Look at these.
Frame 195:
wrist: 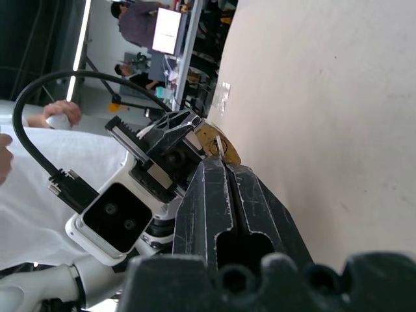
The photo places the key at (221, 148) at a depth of 10.9 cm.
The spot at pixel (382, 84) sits 16.2 cm from the camera.
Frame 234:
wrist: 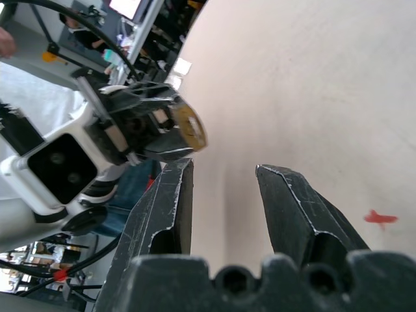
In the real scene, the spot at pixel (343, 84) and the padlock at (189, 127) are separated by 12.4 cm, point to point.
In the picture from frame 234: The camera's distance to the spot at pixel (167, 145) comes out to 16.6 cm.
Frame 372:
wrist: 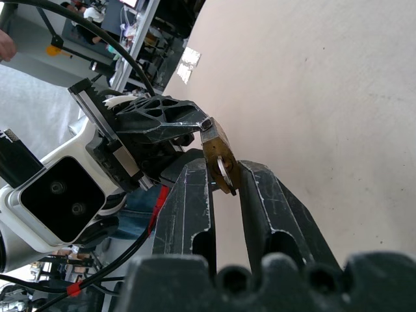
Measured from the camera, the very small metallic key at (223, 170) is 9.9 cm away.
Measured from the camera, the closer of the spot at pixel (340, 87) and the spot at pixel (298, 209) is the spot at pixel (298, 209).
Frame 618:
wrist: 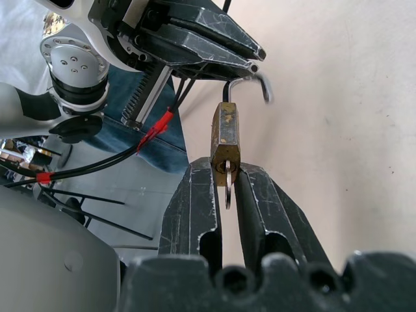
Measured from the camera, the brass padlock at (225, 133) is 9.2 cm away.
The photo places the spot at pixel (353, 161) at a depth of 16.1 cm.
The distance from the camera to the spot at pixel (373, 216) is 14.3 cm.
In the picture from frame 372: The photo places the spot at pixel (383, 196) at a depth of 14.0 cm.
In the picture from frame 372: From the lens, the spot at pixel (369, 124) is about 15.9 cm away.
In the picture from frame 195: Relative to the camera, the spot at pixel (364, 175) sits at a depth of 16.2 cm.
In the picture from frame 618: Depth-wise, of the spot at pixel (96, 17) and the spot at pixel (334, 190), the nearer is the spot at pixel (96, 17).
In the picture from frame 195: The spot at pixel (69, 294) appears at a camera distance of 31.2 cm.
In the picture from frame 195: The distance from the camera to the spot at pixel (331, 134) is 19.8 cm.
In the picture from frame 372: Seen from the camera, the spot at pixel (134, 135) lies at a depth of 15.9 cm.
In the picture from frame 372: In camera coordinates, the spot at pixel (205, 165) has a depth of 9.1 cm.
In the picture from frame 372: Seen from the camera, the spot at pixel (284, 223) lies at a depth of 6.5 cm.
